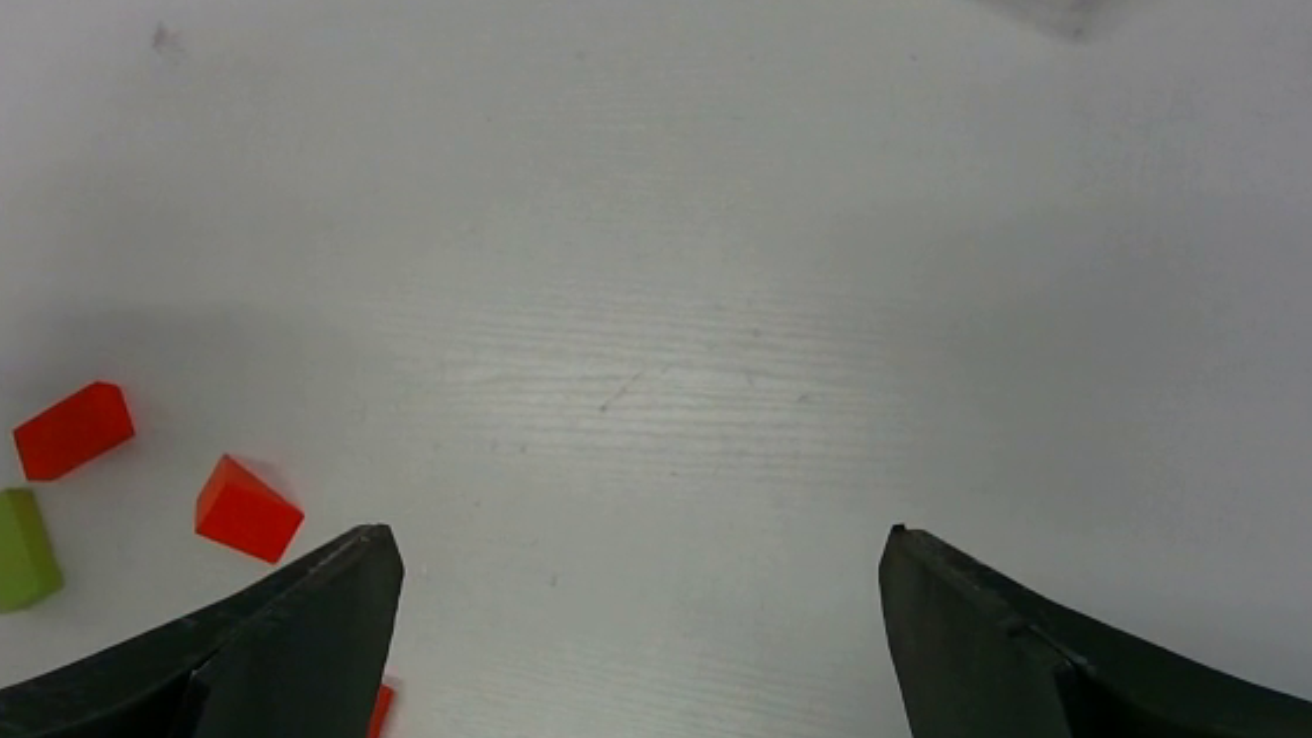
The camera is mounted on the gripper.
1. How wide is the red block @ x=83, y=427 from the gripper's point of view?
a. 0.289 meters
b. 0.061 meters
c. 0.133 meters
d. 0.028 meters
d
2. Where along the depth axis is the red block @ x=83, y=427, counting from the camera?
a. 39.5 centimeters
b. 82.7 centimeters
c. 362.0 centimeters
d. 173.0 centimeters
a
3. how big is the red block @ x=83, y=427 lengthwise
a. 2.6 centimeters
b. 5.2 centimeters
b
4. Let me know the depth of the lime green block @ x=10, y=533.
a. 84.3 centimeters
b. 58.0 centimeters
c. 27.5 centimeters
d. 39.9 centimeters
d
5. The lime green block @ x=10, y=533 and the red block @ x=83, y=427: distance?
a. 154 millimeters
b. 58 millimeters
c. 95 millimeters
b
